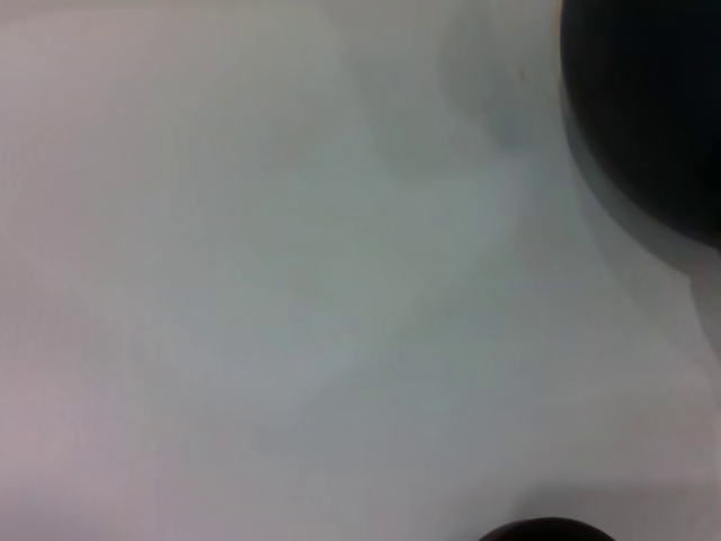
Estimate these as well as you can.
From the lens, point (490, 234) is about 206 millimeters away.
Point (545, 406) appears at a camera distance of 195 millimeters.
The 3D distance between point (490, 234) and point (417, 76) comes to 57 millimeters.
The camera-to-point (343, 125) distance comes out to 211 millimeters.
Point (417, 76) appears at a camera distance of 218 millimeters.
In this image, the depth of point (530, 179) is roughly 212 millimeters.
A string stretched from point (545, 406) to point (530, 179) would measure 69 millimeters.
